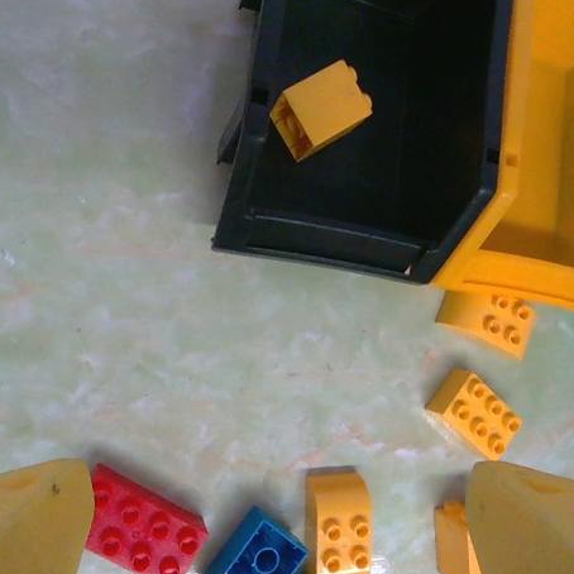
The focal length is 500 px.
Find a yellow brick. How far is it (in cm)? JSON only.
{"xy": [465, 403], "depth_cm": 28.7}
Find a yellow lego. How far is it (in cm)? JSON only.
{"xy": [321, 106], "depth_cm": 25.1}
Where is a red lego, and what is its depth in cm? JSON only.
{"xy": [151, 536], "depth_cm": 23.6}
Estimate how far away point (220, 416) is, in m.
0.267
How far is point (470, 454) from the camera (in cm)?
31.1
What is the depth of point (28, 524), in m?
0.072
